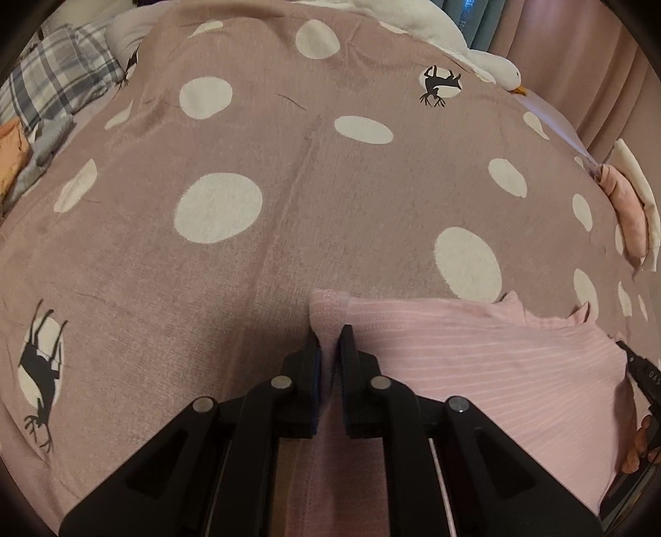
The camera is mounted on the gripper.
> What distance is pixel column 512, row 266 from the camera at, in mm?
182 mm.
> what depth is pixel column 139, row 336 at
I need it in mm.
108 mm, roughly.
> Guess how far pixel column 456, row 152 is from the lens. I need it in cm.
Maybe 25.7 cm.
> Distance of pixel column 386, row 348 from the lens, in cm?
12.3 cm or so.
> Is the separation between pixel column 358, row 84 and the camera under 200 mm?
No
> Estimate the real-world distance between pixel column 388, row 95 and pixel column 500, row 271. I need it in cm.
Looks like 27.0 cm.
